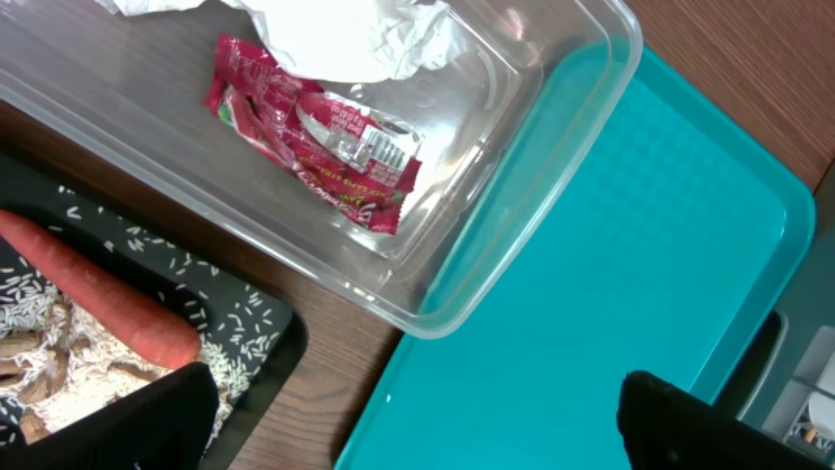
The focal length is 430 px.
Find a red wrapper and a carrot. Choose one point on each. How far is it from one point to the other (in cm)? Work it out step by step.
Red wrapper: at (343, 145), depth ~ 25.8 cm
Carrot: at (144, 325), depth ~ 24.4 cm
Gap in the image plane ~ 15.6 cm
Depth gap = 25.8 - 24.4 = 1.4 cm
Total distance = sqrt(gap in the image plane**2 + depth gap**2) = sqrt(15.6**2 + 1.4**2) = 15.7 cm
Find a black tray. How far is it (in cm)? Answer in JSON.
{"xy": [35, 196], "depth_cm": 23.7}
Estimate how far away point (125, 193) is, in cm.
25.1
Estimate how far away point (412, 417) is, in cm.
32.6
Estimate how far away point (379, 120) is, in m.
0.263
